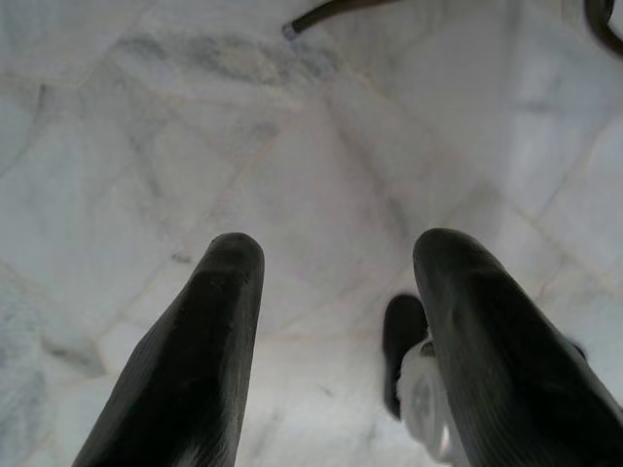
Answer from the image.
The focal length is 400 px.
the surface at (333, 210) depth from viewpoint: 660 millimetres
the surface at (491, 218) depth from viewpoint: 651 millimetres
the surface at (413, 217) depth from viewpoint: 654 millimetres
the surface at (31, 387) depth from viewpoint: 671 millimetres
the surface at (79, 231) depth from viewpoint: 681 millimetres
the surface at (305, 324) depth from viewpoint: 651 millimetres
